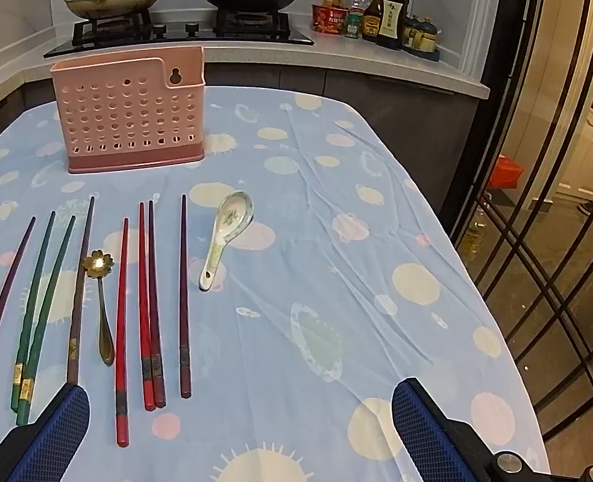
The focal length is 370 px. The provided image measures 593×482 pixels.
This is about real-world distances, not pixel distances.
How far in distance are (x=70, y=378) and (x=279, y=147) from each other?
41.0 centimetres

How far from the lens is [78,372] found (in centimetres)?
22.4

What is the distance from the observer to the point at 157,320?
270mm

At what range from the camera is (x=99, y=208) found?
1.206ft

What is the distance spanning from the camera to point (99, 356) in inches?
9.36

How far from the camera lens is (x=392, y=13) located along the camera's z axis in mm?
1072

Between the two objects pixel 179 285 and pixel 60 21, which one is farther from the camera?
pixel 60 21

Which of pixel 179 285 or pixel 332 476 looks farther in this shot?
pixel 179 285

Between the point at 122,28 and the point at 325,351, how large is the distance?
1.147m

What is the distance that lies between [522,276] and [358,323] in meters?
1.570

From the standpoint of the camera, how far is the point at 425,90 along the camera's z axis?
3.206 feet

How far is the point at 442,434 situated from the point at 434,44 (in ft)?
4.471

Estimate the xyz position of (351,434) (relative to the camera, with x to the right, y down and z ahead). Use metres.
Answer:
(0.041, 0.128, 0.226)

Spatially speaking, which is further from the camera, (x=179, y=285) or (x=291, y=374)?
(x=179, y=285)

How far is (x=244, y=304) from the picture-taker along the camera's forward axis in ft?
0.981

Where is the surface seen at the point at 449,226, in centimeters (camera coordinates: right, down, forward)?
(57.3, -6.5, 131.8)

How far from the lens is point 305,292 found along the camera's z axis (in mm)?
320

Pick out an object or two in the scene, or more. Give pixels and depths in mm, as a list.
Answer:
- tablecloth (360, 251): 375 mm
